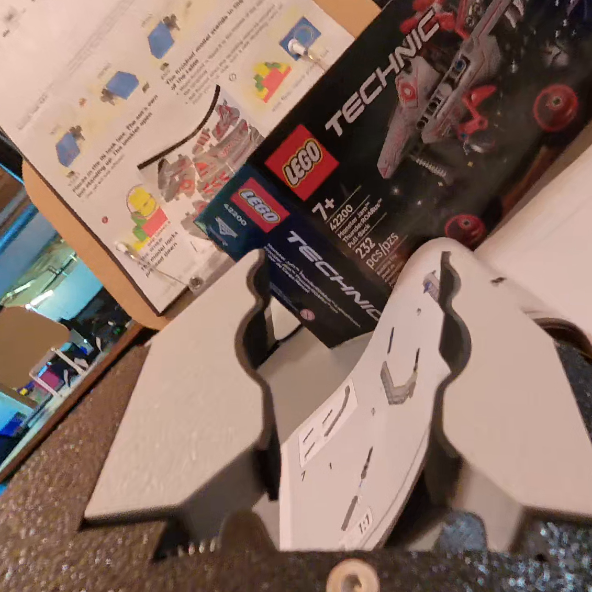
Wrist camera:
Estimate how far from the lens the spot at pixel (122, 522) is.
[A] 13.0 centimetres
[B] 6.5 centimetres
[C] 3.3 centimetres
[B] 6.5 centimetres
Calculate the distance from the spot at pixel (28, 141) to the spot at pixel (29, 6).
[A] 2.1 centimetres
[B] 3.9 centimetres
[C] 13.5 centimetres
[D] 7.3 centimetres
[C] 13.5 centimetres
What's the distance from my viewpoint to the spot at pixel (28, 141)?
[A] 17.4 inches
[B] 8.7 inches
[A] 17.4 inches
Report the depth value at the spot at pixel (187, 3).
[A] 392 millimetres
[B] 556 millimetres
[A] 392 millimetres
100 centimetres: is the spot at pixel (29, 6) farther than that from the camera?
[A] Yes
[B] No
[B] No
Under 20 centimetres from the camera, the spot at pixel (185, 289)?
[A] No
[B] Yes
[A] No
